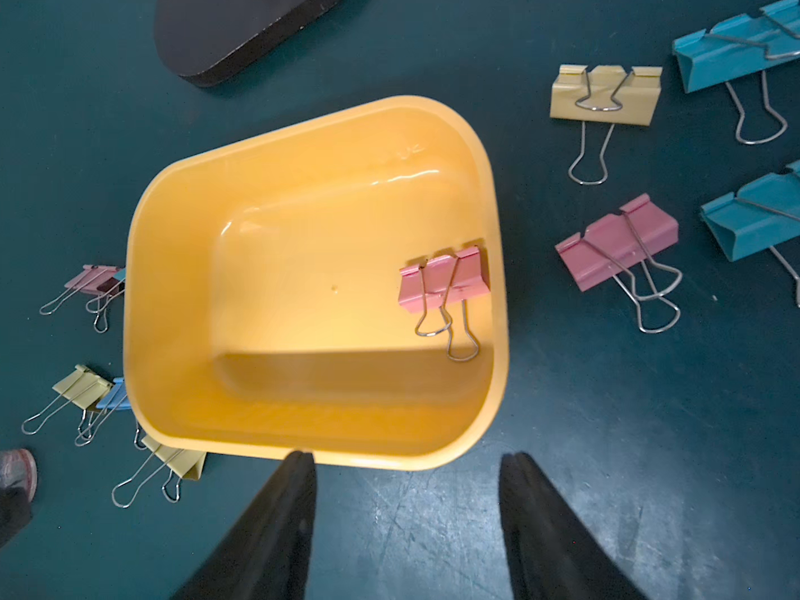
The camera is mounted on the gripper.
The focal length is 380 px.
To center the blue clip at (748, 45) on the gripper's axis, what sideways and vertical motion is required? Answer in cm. 16.7 cm right; 9.4 cm up
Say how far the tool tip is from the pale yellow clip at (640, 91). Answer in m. 0.210 m
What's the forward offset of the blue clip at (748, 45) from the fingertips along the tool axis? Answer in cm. 14.2 cm
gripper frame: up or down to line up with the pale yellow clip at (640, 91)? up
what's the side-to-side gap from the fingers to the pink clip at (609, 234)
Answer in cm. 11.2 cm right
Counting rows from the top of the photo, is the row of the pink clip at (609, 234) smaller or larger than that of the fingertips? smaller
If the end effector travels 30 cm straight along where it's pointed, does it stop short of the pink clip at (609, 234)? no
